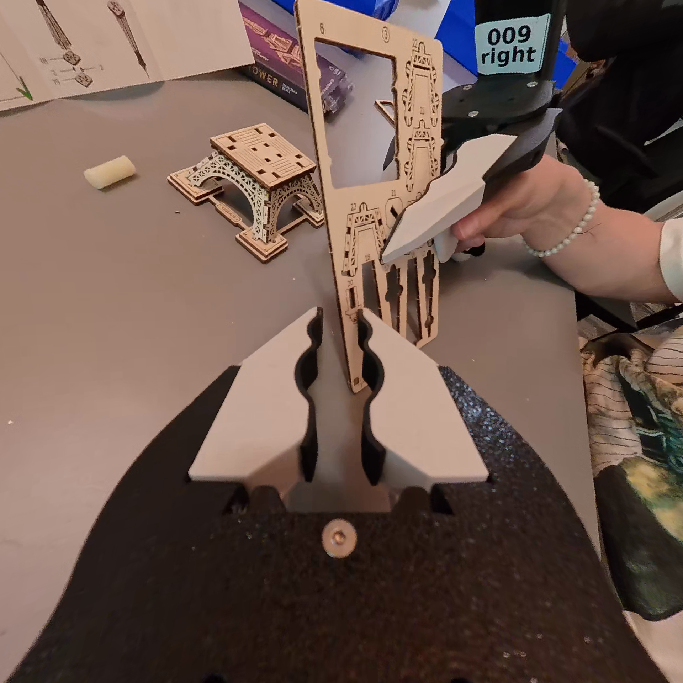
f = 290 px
Q1. Is the surface at (340,1) less than 15 centimeters away from where the picture was taken? True or false?
A1. False

Q2. What's the z-distance of the surface at (363,391) from the camera?
A2. 17.7 centimeters

Q3. For this image, is the camera closer to the surface at (634,61) or not, when compared with the surface at (141,349)? True or false?
A3. False

Q4. In three-dimensional space, how far apart are the surface at (363,391) and the surface at (549,222)?
A4. 22.0 centimeters

Q5. How far is the surface at (634,61) located from the surface at (340,1)?
A5. 85.5 centimeters

Q6. i need the depth for the surface at (549,222)
A6. 24.3 centimeters

